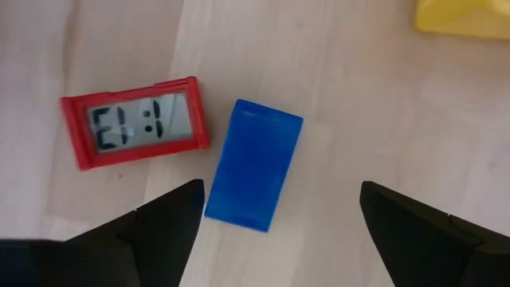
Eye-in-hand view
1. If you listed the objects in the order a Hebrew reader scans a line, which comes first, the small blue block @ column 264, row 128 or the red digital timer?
the small blue block
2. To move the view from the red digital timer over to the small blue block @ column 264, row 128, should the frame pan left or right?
right
